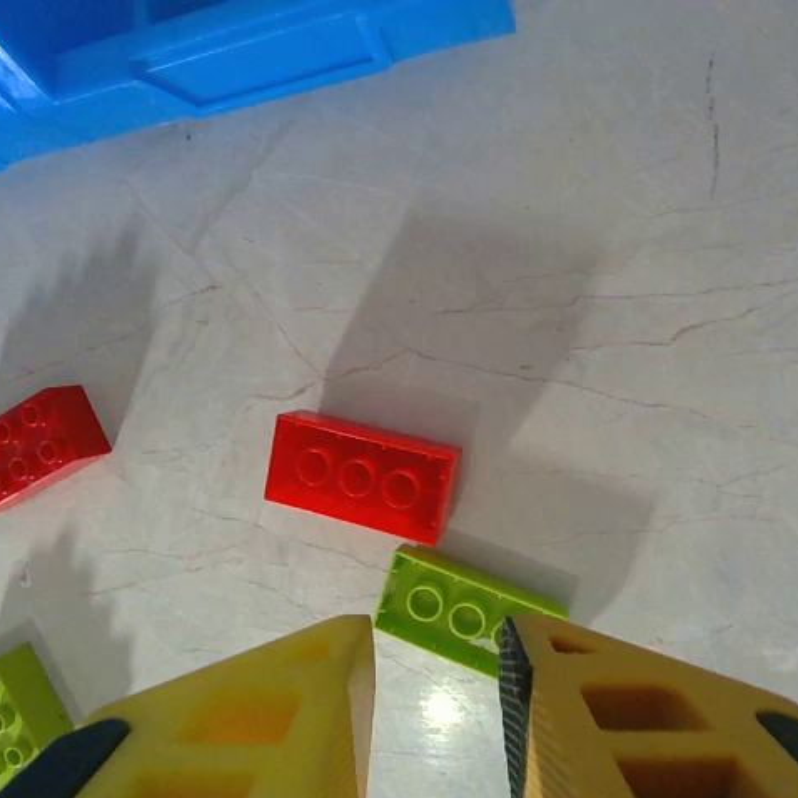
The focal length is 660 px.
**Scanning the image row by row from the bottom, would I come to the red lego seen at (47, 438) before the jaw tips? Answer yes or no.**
No.

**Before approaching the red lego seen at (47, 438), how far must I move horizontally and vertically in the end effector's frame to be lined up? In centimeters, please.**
15.2 cm to the left, 5.3 cm down.

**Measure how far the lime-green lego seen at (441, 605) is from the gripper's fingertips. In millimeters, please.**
142 mm.

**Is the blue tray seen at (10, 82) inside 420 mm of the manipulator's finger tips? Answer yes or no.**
Yes.

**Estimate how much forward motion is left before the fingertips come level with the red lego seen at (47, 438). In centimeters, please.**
15.6 cm.

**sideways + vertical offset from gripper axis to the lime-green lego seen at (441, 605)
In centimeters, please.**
0.3 cm to the right, 9.3 cm down.

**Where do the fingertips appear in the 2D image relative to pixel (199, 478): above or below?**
Below.

